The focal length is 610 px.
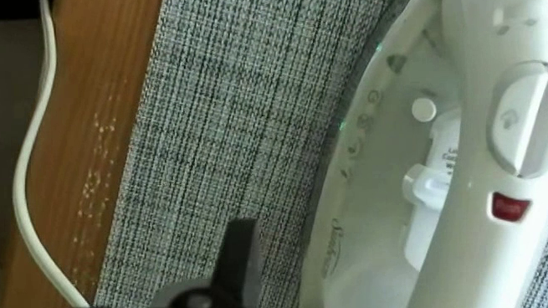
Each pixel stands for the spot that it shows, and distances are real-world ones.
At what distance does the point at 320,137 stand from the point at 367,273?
78 mm

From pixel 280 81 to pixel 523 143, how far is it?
151 millimetres

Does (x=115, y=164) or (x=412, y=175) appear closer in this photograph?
(x=412, y=175)

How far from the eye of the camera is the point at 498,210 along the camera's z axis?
0.192m

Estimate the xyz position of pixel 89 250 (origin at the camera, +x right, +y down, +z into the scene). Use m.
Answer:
(-0.103, 0.054, 0.348)

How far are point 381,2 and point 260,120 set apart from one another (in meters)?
0.085

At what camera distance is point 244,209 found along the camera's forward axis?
334 mm

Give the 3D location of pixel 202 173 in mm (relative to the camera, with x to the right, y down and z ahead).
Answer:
(-38, 11, 330)

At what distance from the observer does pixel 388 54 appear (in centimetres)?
26.9

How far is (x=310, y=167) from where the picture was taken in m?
0.323

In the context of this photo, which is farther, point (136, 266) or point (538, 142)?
point (136, 266)

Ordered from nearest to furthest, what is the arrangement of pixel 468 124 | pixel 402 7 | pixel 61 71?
pixel 468 124, pixel 402 7, pixel 61 71

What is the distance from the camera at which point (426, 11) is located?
26.1 centimetres

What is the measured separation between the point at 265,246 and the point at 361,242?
76mm

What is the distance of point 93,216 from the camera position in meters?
0.342

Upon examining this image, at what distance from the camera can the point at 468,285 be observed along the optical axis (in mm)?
202

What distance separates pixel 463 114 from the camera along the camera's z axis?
213mm
